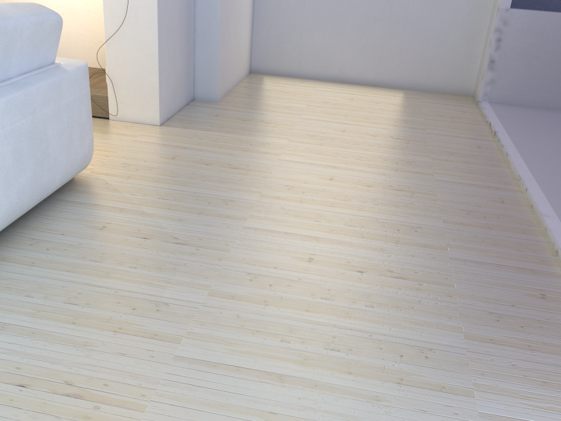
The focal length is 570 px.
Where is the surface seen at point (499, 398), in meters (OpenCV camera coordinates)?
(0.64, 0.55, 1.69)

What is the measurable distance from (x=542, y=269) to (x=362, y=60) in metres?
3.24

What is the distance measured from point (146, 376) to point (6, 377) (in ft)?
1.27

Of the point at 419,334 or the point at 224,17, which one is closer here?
the point at 419,334

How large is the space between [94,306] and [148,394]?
0.47 metres

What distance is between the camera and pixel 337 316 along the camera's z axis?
1.99 meters

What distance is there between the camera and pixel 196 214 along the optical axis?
8.59 feet

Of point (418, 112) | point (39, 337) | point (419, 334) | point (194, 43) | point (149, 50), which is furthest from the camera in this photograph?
point (418, 112)

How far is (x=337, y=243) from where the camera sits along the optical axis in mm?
2470

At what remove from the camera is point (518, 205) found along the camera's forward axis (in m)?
2.99

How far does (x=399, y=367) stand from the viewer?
5.81 ft

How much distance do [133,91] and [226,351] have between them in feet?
7.79

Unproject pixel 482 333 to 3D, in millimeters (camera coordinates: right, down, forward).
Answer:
(688, 419, 1964)

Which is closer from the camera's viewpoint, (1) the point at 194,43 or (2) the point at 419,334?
(2) the point at 419,334

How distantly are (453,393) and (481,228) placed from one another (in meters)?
1.19

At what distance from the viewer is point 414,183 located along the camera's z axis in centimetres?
315

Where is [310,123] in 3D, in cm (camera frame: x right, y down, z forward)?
(21, -62, 405)

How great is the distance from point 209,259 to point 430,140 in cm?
217

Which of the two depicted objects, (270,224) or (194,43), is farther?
(194,43)

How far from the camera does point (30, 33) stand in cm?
232

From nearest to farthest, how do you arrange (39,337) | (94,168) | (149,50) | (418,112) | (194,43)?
(39,337) → (94,168) → (149,50) → (194,43) → (418,112)

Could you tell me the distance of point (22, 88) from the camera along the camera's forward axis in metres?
2.22

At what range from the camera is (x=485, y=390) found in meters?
1.71
